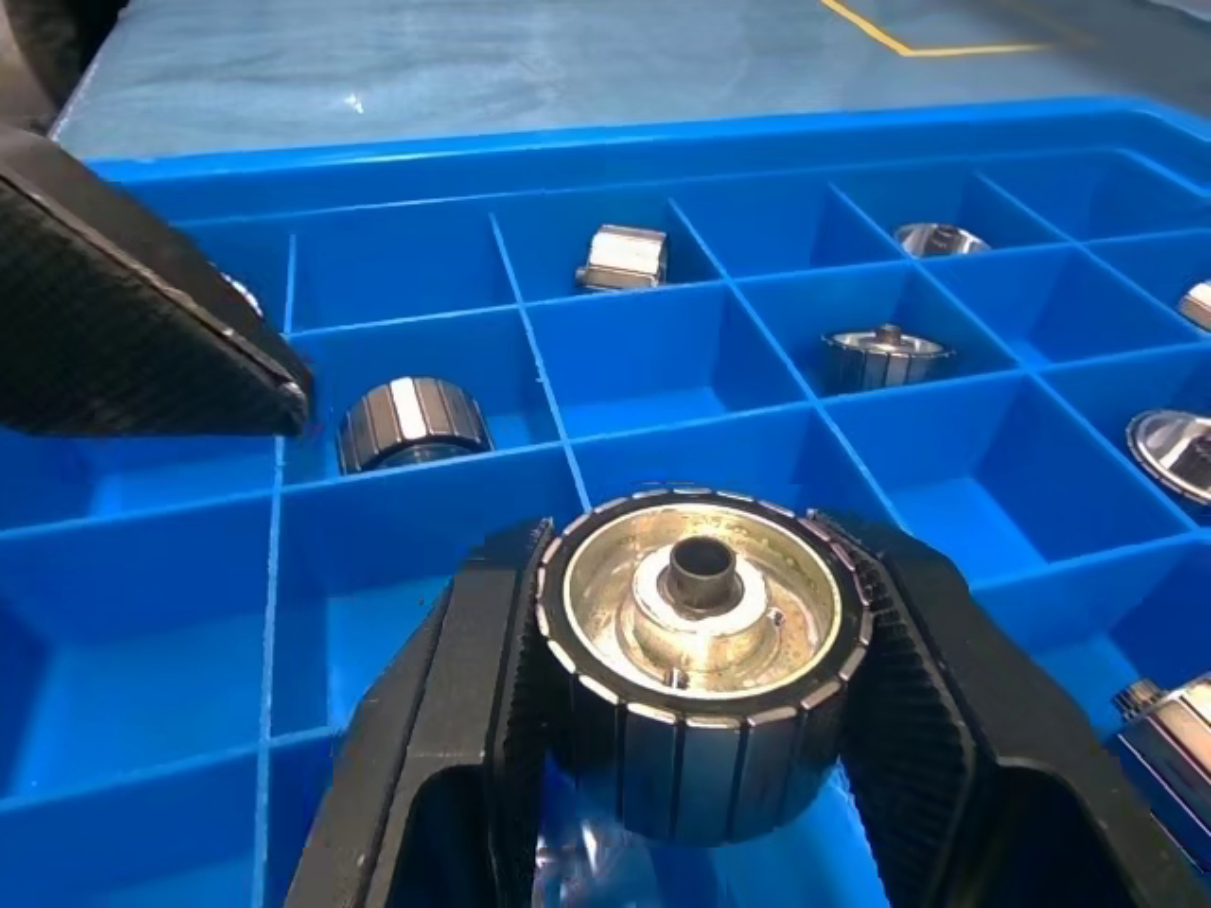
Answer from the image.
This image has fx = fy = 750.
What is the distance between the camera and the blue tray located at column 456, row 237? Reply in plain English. The blue tray located at column 456, row 237 has a depth from the camera of 210mm.
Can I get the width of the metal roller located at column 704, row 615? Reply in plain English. From the image, the width of the metal roller located at column 704, row 615 is estimated at 31mm.
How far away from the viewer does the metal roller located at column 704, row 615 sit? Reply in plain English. Looking through the camera, the metal roller located at column 704, row 615 is about 75mm away.
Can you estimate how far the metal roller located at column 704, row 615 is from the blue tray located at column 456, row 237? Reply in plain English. A straight line from the blue tray located at column 456, row 237 to the metal roller located at column 704, row 615 would be 164mm long.
